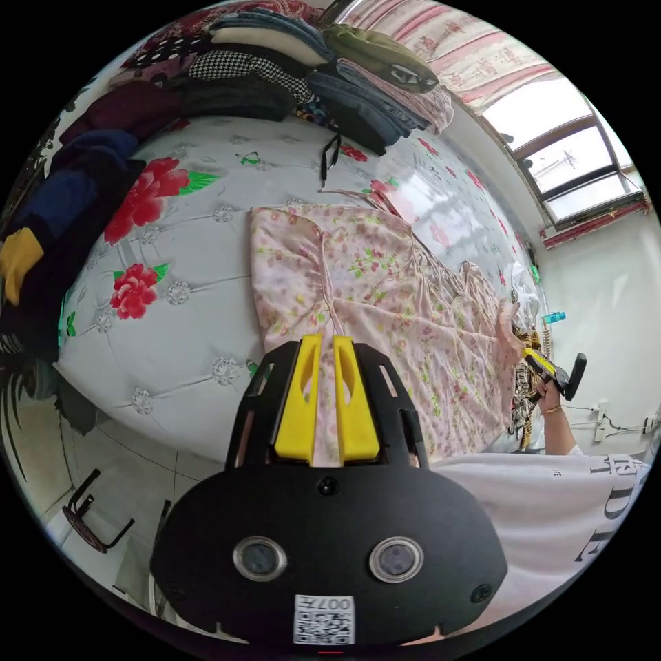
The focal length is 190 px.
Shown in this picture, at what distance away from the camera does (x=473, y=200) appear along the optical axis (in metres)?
0.672

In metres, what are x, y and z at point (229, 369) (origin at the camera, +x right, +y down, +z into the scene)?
(-0.118, 0.039, 0.203)

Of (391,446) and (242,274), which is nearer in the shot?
(391,446)

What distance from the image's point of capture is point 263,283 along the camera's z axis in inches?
9.08

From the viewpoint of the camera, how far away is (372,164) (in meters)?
0.380

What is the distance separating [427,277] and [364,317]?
0.193 m

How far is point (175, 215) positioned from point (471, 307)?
623 mm

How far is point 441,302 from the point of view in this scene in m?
0.362

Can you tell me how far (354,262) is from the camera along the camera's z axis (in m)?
0.293

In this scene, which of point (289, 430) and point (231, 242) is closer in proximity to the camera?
point (289, 430)

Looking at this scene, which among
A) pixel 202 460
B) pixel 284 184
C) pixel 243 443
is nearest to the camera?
pixel 243 443

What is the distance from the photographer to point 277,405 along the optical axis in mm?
75

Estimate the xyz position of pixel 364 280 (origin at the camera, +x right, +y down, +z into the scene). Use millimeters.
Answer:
(51, -86, 293)

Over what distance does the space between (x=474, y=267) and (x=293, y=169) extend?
1.712ft

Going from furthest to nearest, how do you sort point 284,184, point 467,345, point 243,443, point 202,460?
1. point 467,345
2. point 284,184
3. point 202,460
4. point 243,443

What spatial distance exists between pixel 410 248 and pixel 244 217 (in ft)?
0.985

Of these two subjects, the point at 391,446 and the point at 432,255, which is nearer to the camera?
the point at 391,446

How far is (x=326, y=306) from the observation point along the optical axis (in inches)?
10.18

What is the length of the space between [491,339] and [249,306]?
1.851 ft

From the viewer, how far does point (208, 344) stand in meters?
0.198

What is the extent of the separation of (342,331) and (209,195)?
0.297 metres

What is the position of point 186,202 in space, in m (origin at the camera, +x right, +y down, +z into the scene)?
(-0.220, -0.201, 0.199)

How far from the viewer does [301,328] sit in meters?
0.237
